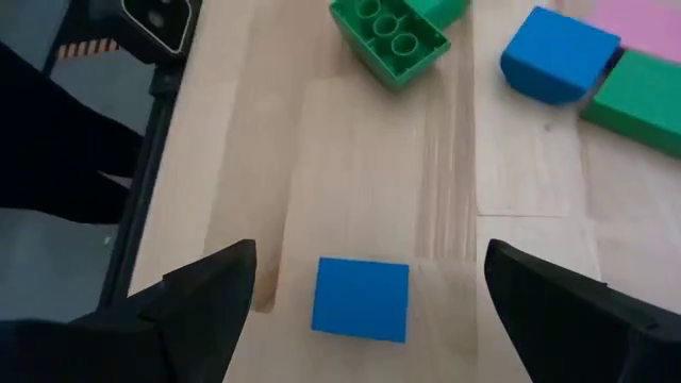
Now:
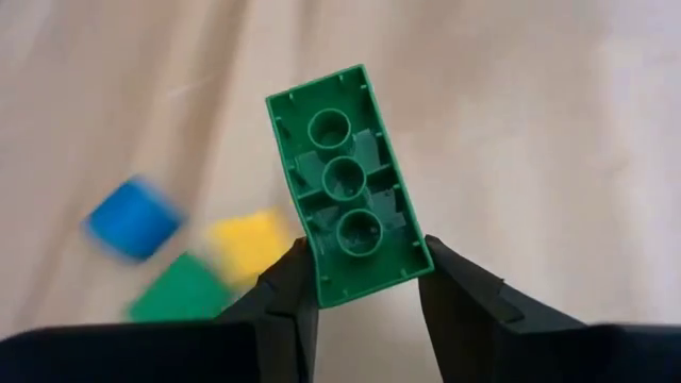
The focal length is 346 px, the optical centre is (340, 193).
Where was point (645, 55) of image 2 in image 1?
out of view
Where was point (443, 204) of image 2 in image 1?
out of view
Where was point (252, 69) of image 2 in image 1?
out of view
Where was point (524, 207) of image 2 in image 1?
out of view
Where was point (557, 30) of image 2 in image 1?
out of view
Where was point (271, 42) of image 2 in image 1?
out of view
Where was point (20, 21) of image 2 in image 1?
out of view
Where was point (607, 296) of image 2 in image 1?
out of view
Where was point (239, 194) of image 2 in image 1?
out of view
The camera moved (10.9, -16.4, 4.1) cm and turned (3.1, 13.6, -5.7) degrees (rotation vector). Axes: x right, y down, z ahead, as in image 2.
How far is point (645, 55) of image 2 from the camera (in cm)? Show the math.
Match in image 1: out of view, so can't triangulate
Depth ≈ 21.8 cm
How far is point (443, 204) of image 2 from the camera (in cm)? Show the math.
Match in image 1: out of view, so can't triangulate
Depth ≈ 18.6 cm
